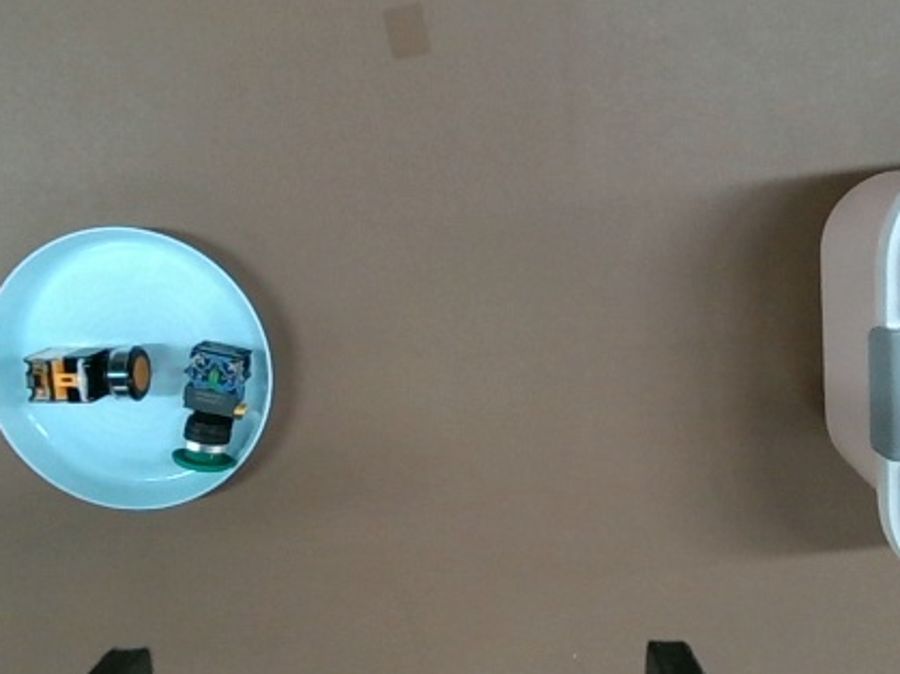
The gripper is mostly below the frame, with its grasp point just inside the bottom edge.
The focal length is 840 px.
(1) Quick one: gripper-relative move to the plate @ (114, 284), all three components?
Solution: Left by 0.210 m; up by 0.069 m; forward by 0.374 m
